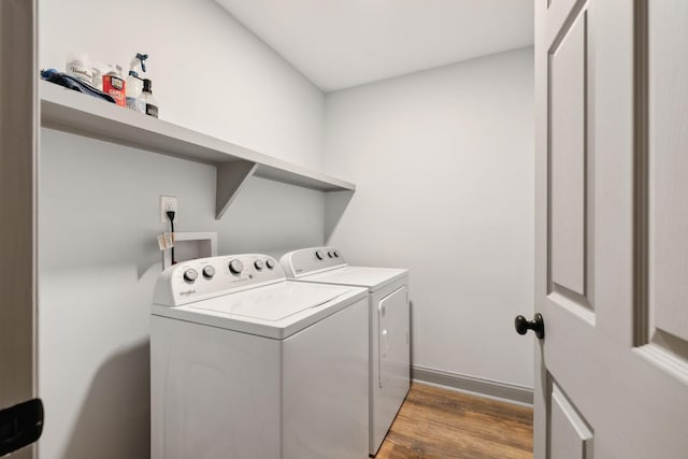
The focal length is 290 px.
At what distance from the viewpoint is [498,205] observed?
2.06m

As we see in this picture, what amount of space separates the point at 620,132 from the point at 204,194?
5.17 feet

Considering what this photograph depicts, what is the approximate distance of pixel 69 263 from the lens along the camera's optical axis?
39.9 inches

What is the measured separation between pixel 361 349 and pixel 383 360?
31 cm

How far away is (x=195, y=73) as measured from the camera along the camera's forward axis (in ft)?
4.86

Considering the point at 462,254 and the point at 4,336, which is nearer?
the point at 4,336

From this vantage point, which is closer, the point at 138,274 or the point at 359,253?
the point at 138,274

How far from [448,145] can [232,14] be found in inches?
64.8

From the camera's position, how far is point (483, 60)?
83.0 inches

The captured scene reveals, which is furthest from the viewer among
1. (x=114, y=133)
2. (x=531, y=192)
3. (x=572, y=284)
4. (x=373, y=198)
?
(x=373, y=198)

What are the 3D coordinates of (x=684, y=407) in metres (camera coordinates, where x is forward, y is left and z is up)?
(0.33, -0.38, -0.20)

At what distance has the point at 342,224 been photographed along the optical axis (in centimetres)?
258

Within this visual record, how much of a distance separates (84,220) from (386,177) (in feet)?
6.28

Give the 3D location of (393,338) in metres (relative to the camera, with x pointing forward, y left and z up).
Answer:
(1.78, -0.30, -0.66)

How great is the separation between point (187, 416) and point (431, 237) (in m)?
1.83

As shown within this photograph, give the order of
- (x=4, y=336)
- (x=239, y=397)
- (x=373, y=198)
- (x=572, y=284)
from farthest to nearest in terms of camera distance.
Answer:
(x=373, y=198) > (x=239, y=397) > (x=572, y=284) > (x=4, y=336)

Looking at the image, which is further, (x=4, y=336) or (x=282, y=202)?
(x=282, y=202)

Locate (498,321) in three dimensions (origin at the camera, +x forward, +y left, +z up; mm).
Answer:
(2045, -1079, -647)

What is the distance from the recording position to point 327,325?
1.08m

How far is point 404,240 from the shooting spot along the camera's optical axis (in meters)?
2.34

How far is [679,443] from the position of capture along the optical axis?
0.33 m

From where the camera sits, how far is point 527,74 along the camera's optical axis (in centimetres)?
198

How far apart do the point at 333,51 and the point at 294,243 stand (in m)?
1.41
